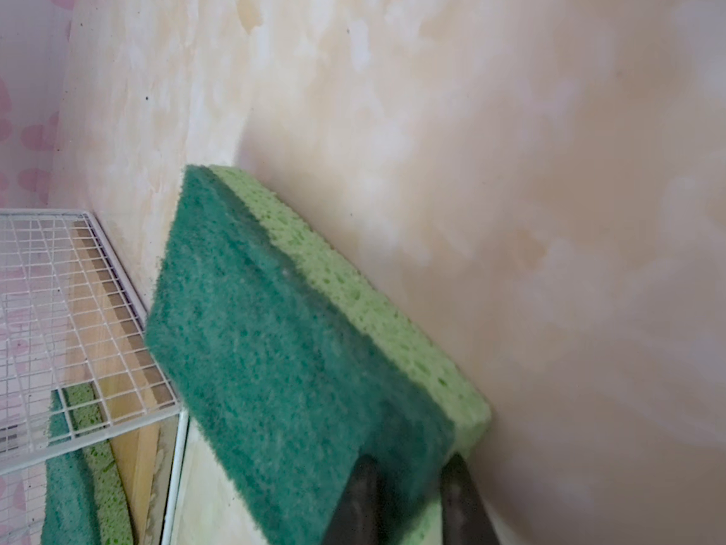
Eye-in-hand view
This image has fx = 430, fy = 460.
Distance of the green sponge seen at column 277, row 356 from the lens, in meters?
0.113 m
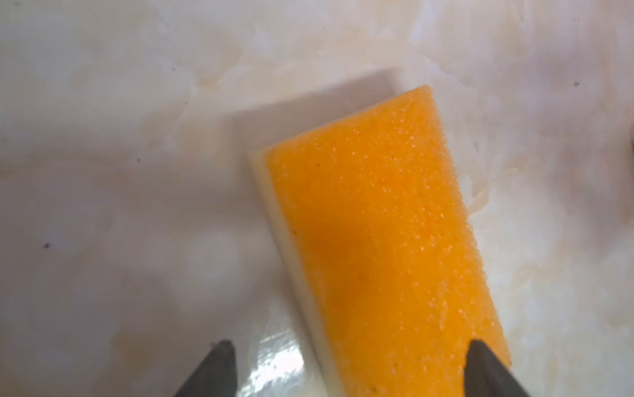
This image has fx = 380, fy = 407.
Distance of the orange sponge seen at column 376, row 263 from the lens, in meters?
0.132 m
